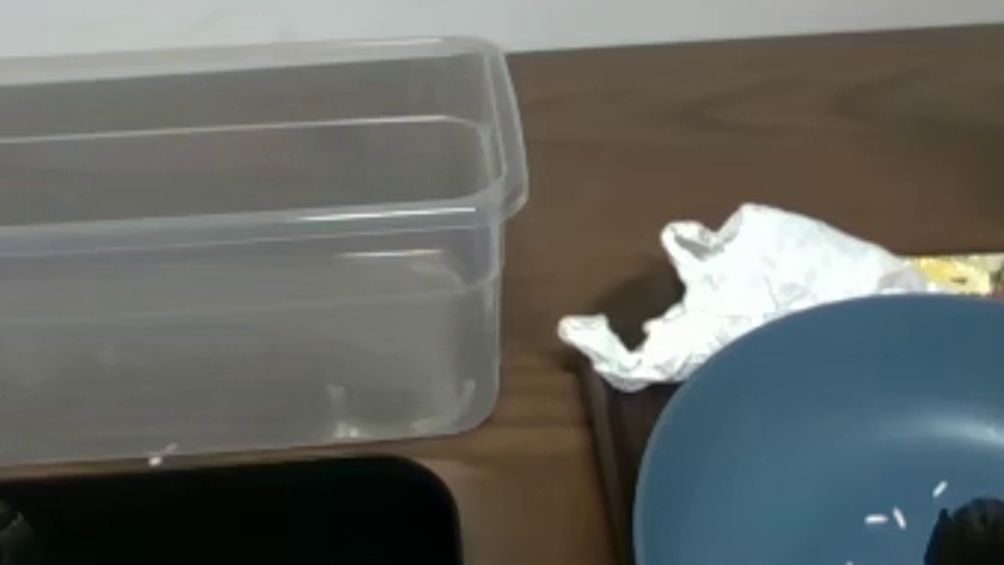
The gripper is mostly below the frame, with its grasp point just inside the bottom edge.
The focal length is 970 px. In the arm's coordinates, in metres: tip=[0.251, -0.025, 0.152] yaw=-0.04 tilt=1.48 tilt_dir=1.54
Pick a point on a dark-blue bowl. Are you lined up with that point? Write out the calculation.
Dark-blue bowl: at (886, 394)
Going straight down, the gripper lands: below the image
Error right in the image: about 0.128 m
Error up in the image: about 0.172 m
Image right, in the arm's axes = (cos(yaw), sin(yaw)) = (cos(-0.04), sin(-0.04)) = (0.999, -0.040)
Image up, in the arm's axes = (-sin(yaw), cos(yaw)) = (0.040, 0.999)
Move = error right * image right + error up * image up = 0.128 * (0.999, -0.040) + 0.172 * (0.040, 0.999) = (0.135, 0.167) m
New position = tip + move = (0.251, -0.025) + (0.135, 0.167) = (0.386, 0.142) m
Length of the move = sqrt(0.135^2 + 0.167^2) = 0.215 m
Lined up (within 0.02 m)? 0.215 >= 0.02, so no
